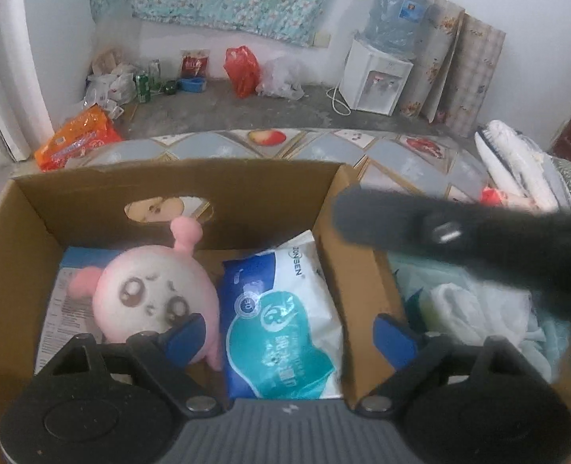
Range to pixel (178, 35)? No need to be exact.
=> 1261mm
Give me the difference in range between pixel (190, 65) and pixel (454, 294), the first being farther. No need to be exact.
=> 1206mm
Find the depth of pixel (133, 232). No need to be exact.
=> 240mm
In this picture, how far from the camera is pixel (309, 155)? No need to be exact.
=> 419mm
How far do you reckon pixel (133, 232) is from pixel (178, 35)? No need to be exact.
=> 1527mm
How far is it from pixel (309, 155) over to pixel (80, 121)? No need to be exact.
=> 1185mm
